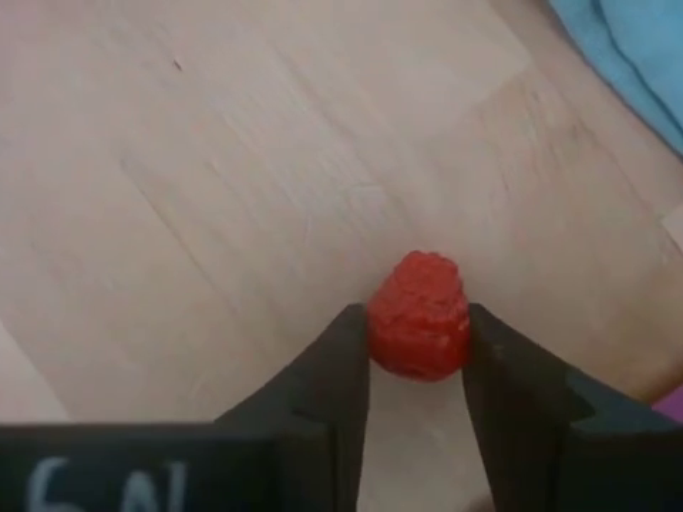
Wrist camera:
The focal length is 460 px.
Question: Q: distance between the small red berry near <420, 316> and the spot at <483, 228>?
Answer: It's about 2.4 centimetres.

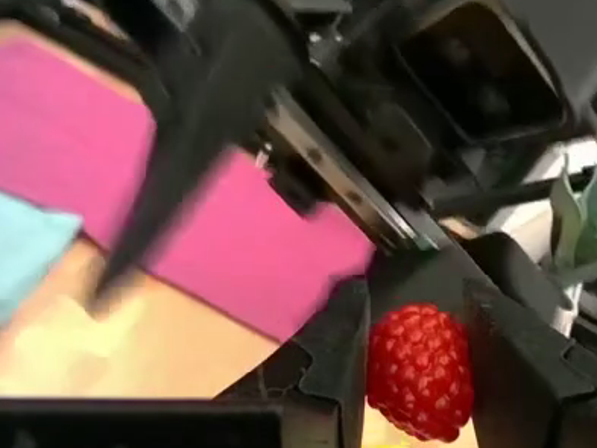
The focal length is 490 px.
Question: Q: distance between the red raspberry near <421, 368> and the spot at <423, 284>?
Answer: It's about 6.6 centimetres.

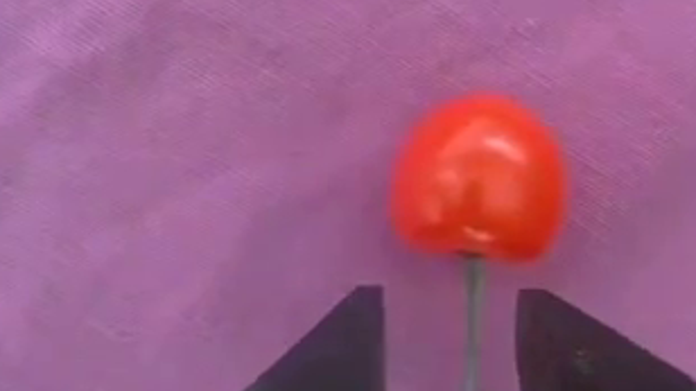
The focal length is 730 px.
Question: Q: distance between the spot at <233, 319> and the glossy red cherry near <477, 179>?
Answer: It's about 4.4 centimetres.

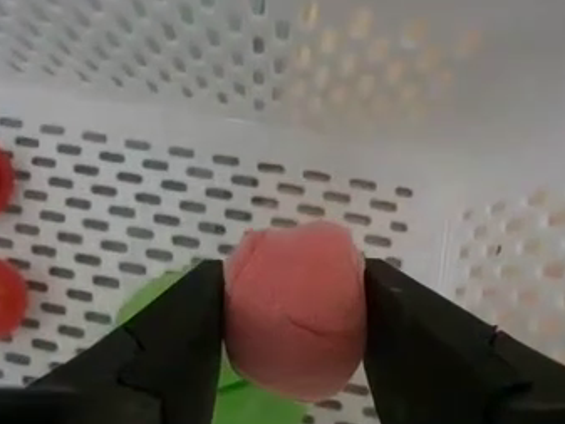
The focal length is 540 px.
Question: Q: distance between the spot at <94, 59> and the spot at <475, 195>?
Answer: It's about 11.5 centimetres.

